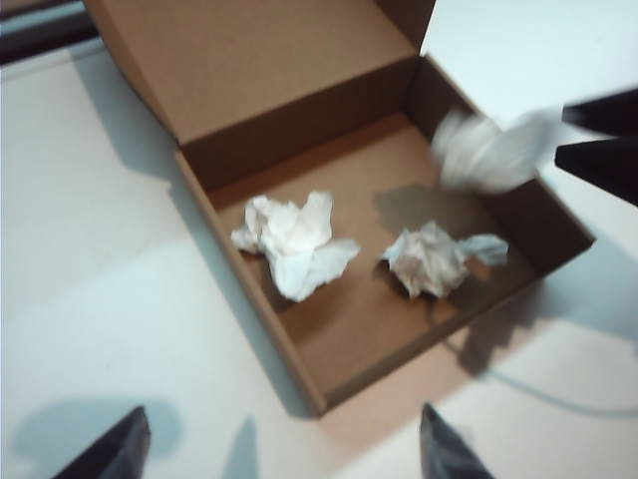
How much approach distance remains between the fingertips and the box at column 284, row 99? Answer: 10.1 in or so.
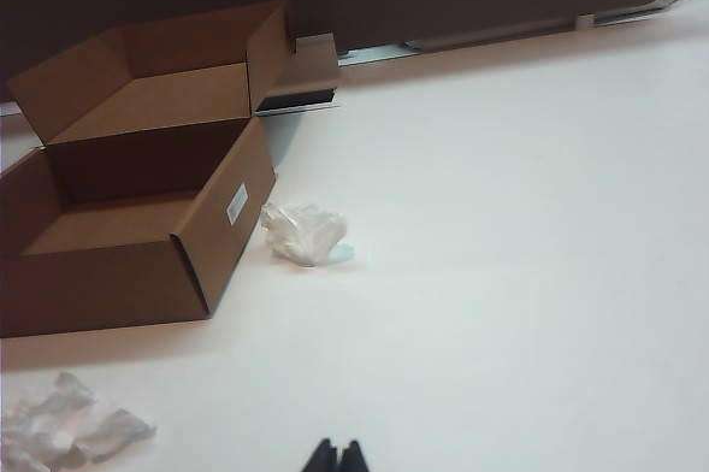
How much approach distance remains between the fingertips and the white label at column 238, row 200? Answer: 11.7 in or so.
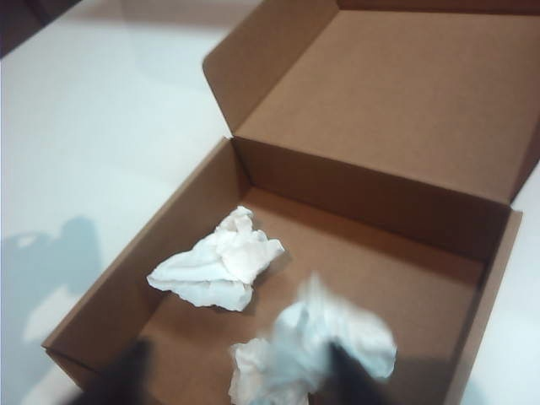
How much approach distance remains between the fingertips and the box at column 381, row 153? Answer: 6.4 in or so.
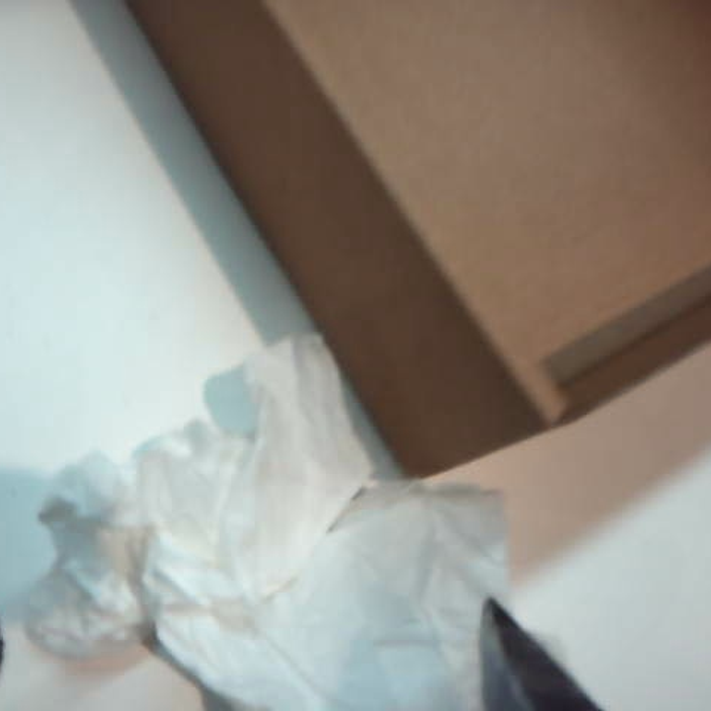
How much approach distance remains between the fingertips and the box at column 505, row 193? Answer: 4.7 in or so.
